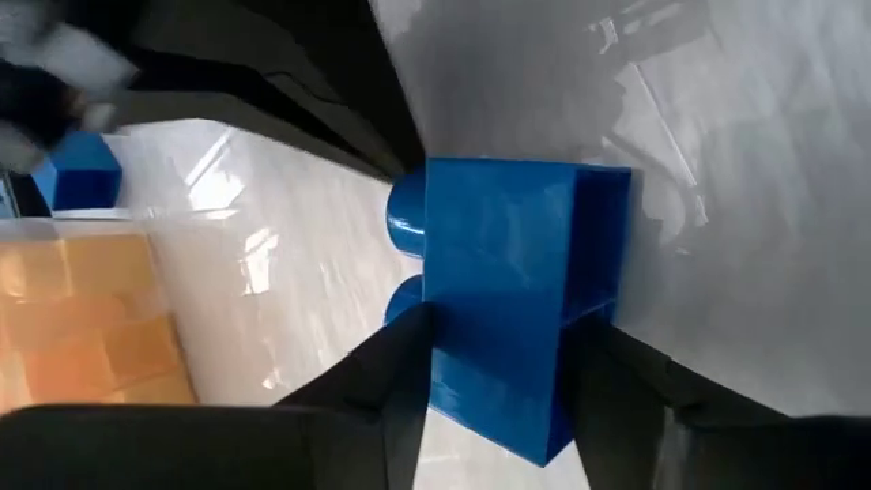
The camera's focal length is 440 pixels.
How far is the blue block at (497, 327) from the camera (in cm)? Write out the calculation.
Physical size ≈ 6.1 cm
Opposite edges: (488, 438), (512, 161)
Size in the image = √((512 − 488)² + (438 − 161)²) = 278 px
Distance from the camera = focal length × physical size ÷ size in the image = 440 × 6.1 ÷ 278 = 9.7 cm
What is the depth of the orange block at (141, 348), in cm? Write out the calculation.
Physical size ≈ 2.9 cm
Opposite edges: (135, 324), (148, 377)
Size in the image = √((148 − 135)² + (377 − 324)²) = 55 px
Distance from the camera = focal length × physical size ÷ size in the image = 440 × 2.9 ÷ 55 = 23.2 cm
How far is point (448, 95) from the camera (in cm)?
13.0
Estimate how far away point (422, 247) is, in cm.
11.4
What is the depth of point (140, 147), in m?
0.240
